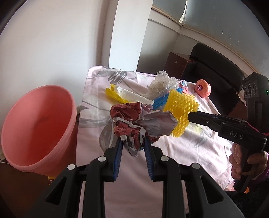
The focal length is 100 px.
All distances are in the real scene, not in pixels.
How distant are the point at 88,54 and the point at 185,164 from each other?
72.3cm

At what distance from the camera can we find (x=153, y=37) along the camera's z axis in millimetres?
945

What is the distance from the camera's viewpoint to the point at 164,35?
1.016 m

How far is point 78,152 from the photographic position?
14.4cm

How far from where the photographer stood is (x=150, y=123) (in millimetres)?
127

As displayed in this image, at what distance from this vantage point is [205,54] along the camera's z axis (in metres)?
0.875

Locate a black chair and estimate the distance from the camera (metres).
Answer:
[215,70], 0.847 metres

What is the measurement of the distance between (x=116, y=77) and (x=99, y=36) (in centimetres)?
43.4

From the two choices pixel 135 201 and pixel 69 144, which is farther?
pixel 69 144

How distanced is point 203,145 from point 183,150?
71 millimetres

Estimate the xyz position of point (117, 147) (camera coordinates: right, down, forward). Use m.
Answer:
(-0.016, 0.033, 0.096)

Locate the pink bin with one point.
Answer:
[39, 127]

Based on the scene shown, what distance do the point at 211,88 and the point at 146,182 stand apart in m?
0.452

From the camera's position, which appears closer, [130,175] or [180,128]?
[130,175]

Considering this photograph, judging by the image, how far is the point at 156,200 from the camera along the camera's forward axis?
0.117 meters

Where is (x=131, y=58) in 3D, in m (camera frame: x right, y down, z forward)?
(-0.015, -0.407, 0.677)

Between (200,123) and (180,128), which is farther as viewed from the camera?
(180,128)

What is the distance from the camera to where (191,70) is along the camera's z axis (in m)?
0.936

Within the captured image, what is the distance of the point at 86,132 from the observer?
17.5 centimetres
